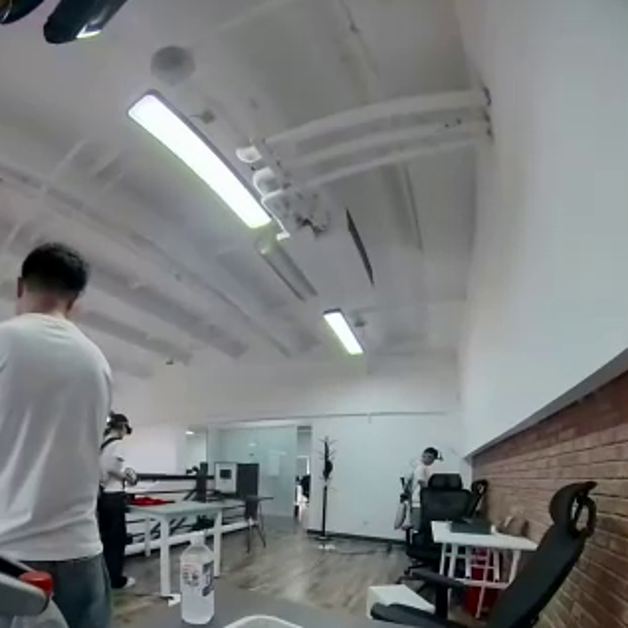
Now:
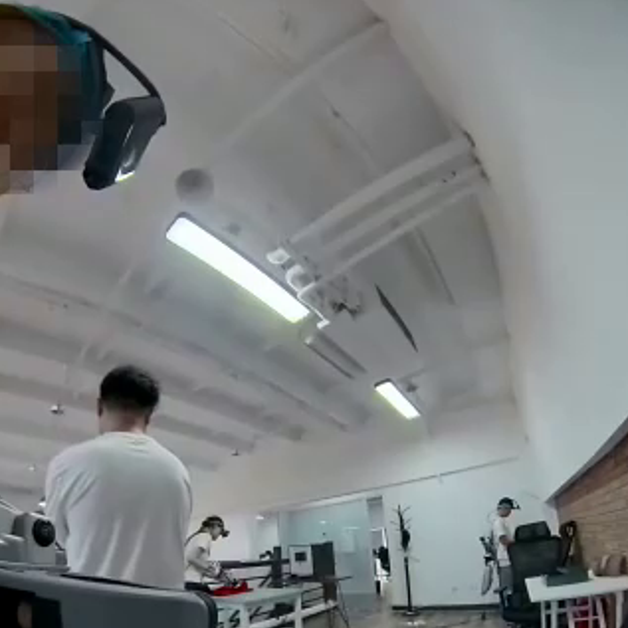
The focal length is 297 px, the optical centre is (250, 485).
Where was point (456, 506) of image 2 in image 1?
[381, 446]
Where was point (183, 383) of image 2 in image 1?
[121, 279]
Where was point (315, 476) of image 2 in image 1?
[250, 396]
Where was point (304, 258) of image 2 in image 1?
[276, 162]
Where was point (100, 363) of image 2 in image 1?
[30, 245]
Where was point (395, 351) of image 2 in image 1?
[351, 281]
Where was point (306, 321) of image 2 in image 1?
[265, 230]
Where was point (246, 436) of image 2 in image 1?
[183, 346]
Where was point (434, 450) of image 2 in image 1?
[370, 390]
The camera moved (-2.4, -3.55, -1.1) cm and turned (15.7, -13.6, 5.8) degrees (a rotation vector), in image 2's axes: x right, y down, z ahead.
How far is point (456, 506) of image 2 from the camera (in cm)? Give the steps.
Same point in image 1: (381, 446)
Lens distortion: too large to triangulate
Depth ≈ 402.4 cm
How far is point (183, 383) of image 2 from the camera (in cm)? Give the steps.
Same point in image 1: (121, 279)
Lens distortion: too large to triangulate
Depth ≈ 428.0 cm
